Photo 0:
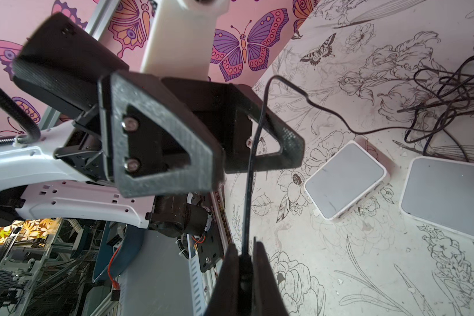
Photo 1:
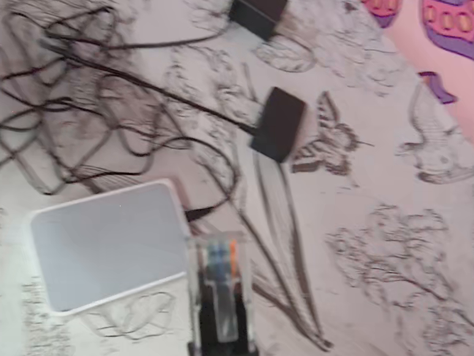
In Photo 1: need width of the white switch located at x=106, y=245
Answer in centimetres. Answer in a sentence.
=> A grasp on the white switch located at x=106, y=245 requires a jaw opening of about 7.0cm.
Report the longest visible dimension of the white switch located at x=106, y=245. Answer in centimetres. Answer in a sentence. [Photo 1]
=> Taking its longest dimension, the white switch located at x=106, y=245 measures about 10.5cm.
